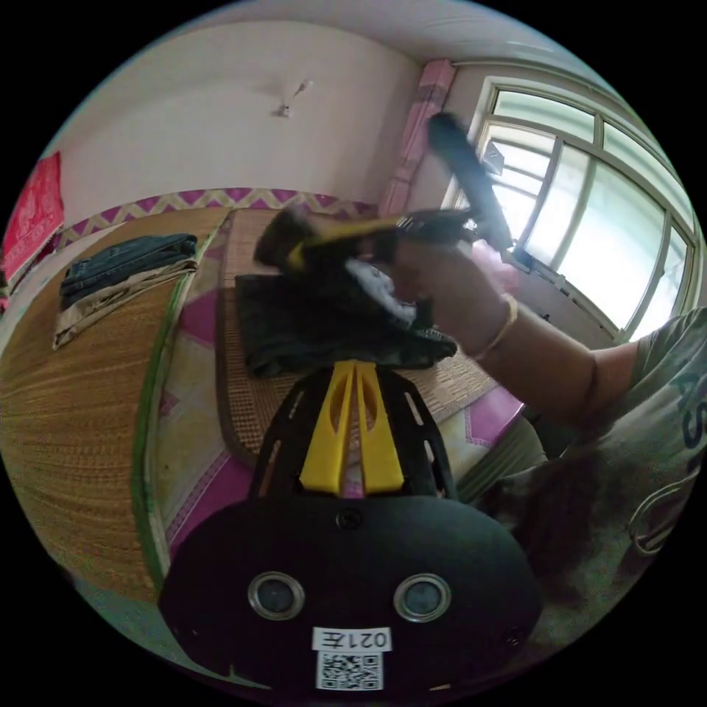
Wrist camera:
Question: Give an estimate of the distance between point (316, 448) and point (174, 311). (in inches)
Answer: roughly 17.6 in

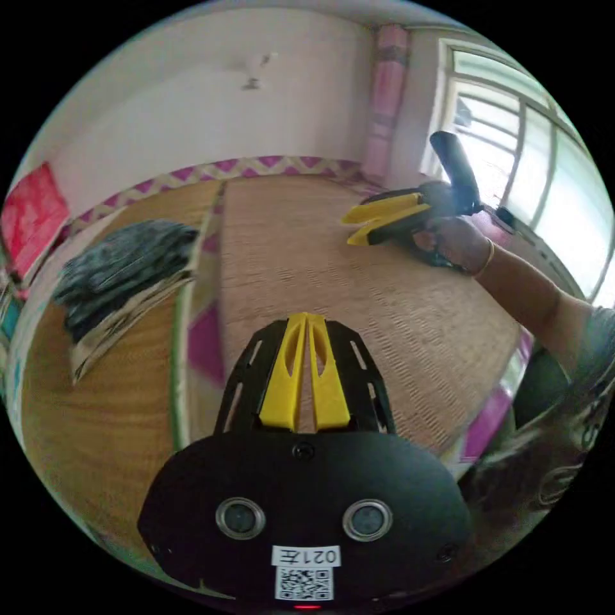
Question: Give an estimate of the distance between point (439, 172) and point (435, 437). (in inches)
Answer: roughly 75.0 in

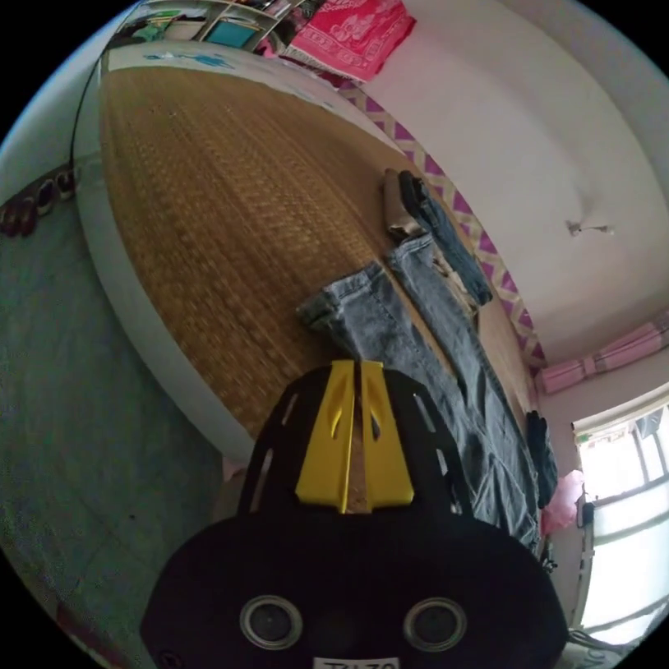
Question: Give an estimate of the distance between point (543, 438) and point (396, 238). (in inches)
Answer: roughly 45.6 in

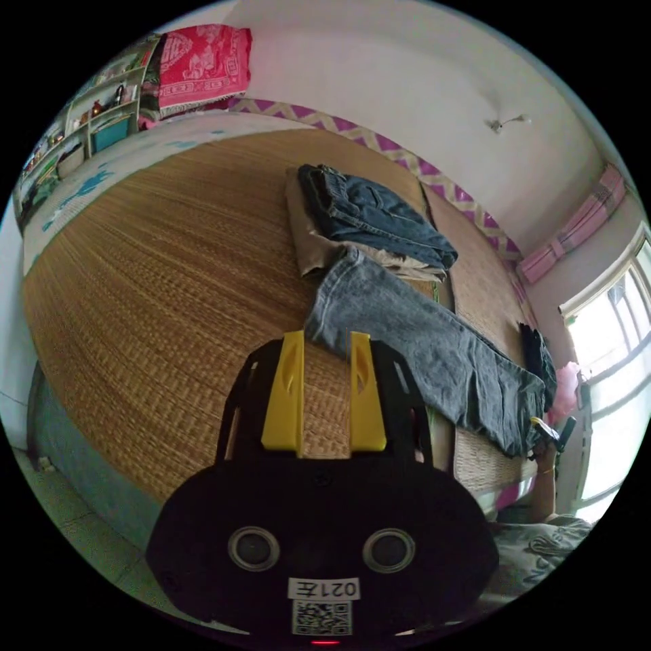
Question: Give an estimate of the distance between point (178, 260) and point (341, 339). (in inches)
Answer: roughly 12.1 in

